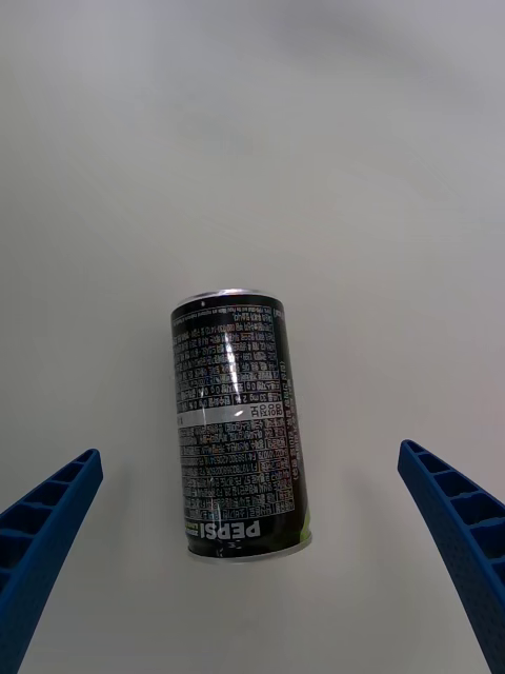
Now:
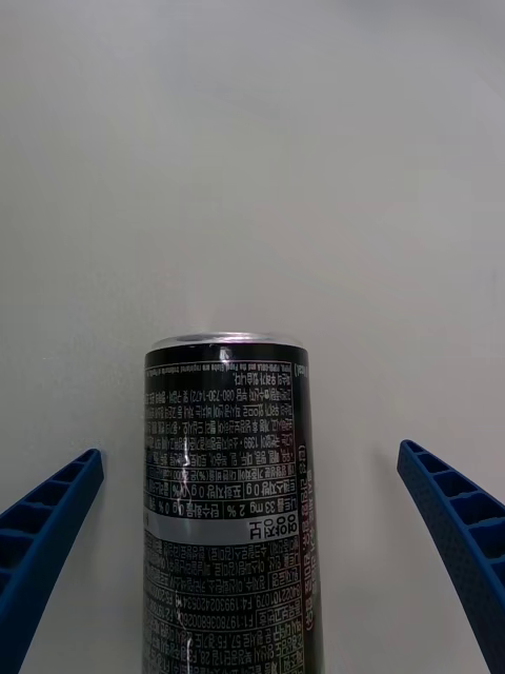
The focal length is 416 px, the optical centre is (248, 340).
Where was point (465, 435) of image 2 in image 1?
[414, 374]
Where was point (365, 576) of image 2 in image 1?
[343, 478]
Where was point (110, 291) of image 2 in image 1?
[139, 278]
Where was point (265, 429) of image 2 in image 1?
[256, 348]
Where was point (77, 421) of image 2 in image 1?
[123, 370]
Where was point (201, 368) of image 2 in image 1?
[211, 312]
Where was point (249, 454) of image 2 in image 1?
[247, 364]
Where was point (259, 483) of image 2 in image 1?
[254, 382]
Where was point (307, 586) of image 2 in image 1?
[292, 451]
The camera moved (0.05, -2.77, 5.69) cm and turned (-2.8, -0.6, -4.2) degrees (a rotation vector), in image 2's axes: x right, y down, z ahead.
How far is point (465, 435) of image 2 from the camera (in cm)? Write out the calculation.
In image 1: (414, 374)
Lens distortion: small
With the camera's turn undone = (414, 374) rotated by (2.8, 0.6, 4.2) degrees = (416, 366)
Shift in y = 366 - 435 = -69 px
Pixels from centre = 366 - 340 = 26 px
Depth = (focal length * move down - pixels from centre * move ahead) / shift = (416 * (-2.77) - 26 * 5.69) / (-69) = (-1152.32 - 147.94) / (-69) = -1300.26 / (-69) = 18.8 cm
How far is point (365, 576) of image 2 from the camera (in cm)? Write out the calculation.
In image 1: (343, 478)
Lens distortion: small
With the camera's turn undone = (343, 478) rotated by (2.8, 0.6, 4.2) degrees = (337, 463)
Shift in y = 463 - 576 = -113 px
Pixels from centre = 463 - 340 = 123 px
Depth = (focal length * move down - pixels from centre * move ahead) / shift = (416 * (-2.77) - 123 * 5.69) / (-113) = (-1152.32 - 699.87) / (-113) = -1852.19 / (-113) = 16.4 cm
